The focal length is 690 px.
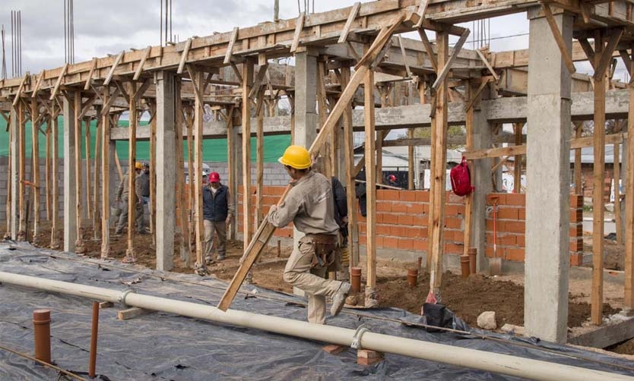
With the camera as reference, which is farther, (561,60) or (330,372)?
(561,60)

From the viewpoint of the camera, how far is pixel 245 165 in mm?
10867

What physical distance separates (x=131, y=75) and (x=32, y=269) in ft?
13.7

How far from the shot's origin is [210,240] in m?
14.0

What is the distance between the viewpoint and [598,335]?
26.1ft

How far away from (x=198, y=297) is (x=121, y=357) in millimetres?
2532

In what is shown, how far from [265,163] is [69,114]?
10515 mm

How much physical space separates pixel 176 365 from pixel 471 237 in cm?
746

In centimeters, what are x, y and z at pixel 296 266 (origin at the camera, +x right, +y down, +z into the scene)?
(-20, 72, 646)

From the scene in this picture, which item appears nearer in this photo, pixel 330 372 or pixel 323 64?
pixel 330 372

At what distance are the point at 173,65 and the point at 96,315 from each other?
6.89 meters

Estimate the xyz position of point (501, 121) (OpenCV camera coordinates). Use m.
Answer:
(3.32, -1.24, 12.41)

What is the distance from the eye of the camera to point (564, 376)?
4270mm

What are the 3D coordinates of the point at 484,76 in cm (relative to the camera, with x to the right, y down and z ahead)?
(291, -199, 1195)

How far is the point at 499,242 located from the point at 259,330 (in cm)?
632

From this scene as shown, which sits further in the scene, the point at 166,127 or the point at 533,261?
the point at 166,127

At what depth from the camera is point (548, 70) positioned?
702cm

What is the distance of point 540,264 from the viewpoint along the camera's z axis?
280 inches

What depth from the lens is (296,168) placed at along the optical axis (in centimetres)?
643

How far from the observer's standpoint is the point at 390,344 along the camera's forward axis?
5156 mm

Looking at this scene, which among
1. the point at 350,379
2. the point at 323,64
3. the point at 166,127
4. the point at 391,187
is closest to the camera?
the point at 350,379

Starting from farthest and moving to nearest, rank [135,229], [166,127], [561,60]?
[135,229] → [166,127] → [561,60]

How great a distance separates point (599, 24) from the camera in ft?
25.0
